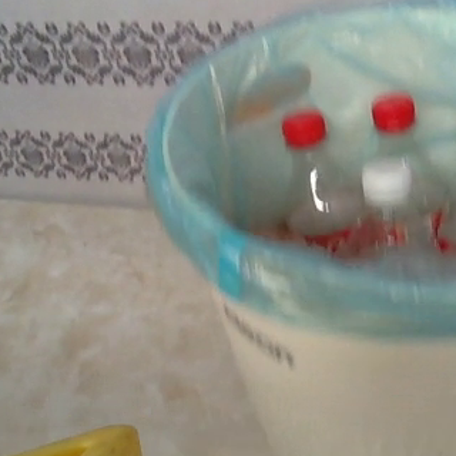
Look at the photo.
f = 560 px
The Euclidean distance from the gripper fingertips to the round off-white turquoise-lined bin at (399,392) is 16.8cm.
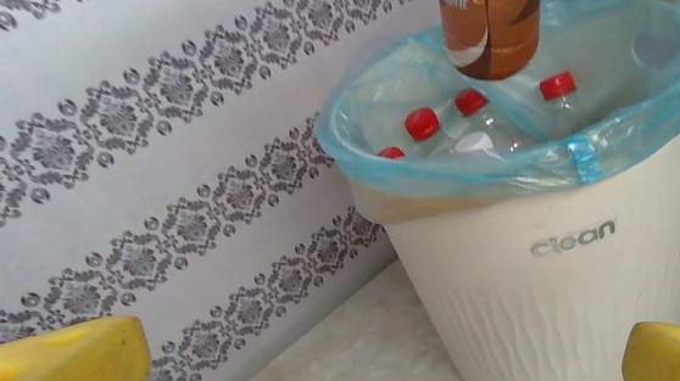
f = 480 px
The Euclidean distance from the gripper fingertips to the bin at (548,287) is 23.6cm.
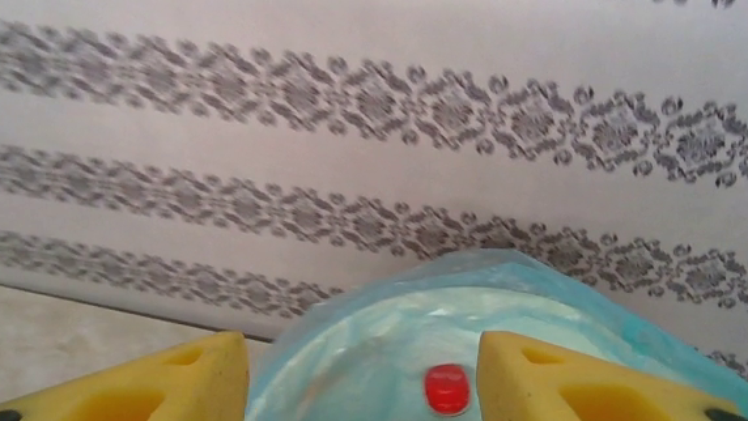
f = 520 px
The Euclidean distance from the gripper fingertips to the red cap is 26.1cm.
